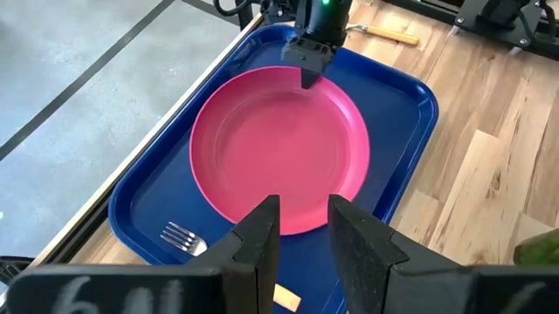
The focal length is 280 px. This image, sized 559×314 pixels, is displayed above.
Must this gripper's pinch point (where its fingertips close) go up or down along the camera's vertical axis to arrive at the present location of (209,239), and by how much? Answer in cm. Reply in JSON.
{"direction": "down", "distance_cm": 9.2}

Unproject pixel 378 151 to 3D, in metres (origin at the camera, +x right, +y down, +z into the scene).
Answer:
(0.150, -0.013, 0.438)

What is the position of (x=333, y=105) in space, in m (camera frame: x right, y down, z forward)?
(0.082, -0.086, 0.448)

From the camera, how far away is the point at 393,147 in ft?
1.441

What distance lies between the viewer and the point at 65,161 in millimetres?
1419

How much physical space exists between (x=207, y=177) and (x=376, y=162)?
252mm

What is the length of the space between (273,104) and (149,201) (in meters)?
0.241

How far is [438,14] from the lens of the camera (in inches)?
21.28

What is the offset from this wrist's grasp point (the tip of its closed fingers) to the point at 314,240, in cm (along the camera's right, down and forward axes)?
(3.4, 9.1, 27.7)

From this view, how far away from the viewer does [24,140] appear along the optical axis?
1.483m

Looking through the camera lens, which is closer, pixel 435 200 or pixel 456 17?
pixel 435 200

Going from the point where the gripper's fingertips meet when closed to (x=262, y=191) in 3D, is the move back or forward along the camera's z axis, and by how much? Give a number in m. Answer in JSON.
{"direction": "forward", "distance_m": 0.296}

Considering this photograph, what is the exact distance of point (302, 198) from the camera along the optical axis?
400mm

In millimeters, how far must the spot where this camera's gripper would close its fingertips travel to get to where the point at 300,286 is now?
292

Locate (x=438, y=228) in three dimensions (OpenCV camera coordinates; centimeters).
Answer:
(21.6, 9.5, 38.8)

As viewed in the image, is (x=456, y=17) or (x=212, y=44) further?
(x=212, y=44)

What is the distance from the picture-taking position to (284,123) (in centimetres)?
44.6

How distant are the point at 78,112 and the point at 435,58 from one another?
5.700 ft

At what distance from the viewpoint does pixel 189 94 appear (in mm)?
481

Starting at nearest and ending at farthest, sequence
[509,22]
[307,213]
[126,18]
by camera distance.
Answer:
[307,213] → [509,22] → [126,18]

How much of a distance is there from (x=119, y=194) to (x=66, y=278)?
1.393ft

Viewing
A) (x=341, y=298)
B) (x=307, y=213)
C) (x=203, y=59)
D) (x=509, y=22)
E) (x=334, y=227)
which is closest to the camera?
(x=334, y=227)

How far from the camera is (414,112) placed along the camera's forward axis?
464mm

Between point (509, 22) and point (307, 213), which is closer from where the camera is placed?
point (307, 213)

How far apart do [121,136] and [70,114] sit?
362mm

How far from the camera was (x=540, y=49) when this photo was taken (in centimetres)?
49.3

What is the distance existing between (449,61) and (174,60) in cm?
153.2
